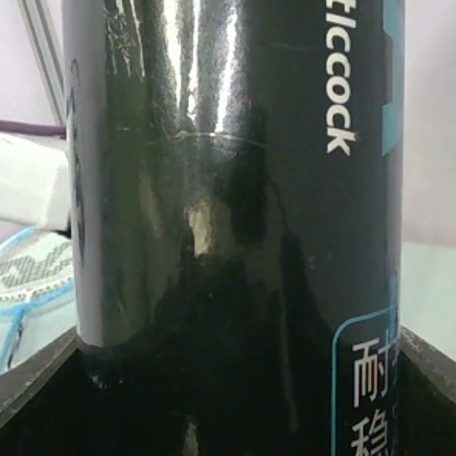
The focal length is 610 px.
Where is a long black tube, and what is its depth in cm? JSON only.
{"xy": [234, 16], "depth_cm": 8.7}
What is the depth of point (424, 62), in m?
0.67
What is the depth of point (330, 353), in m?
0.10
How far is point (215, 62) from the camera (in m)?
0.09
